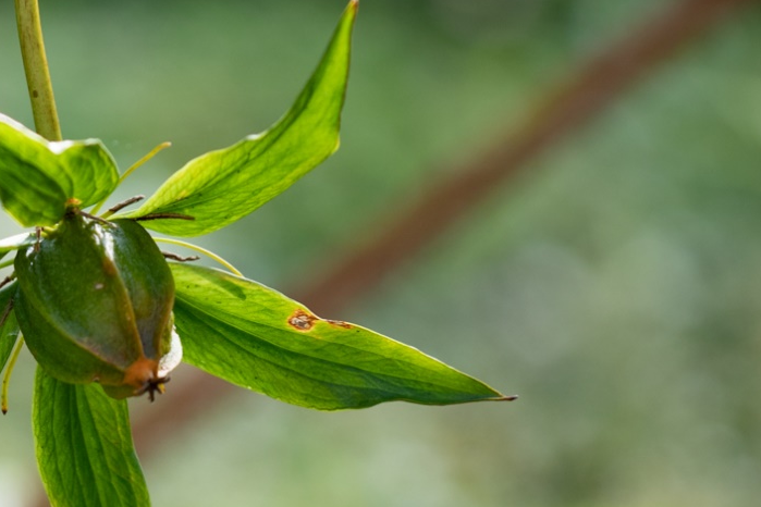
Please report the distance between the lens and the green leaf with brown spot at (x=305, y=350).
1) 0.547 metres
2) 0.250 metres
2) 0.250 metres
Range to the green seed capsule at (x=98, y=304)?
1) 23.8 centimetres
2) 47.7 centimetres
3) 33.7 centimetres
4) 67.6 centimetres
1) 23.8 centimetres
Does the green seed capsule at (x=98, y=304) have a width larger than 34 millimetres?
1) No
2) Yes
1) No
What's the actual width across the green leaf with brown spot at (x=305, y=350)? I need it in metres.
0.010 metres.
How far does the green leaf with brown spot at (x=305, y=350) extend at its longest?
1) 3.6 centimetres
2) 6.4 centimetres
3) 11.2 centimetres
1) 3.6 centimetres
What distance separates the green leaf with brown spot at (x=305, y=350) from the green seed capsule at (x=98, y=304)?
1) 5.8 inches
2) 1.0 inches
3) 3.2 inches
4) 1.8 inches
2) 1.0 inches
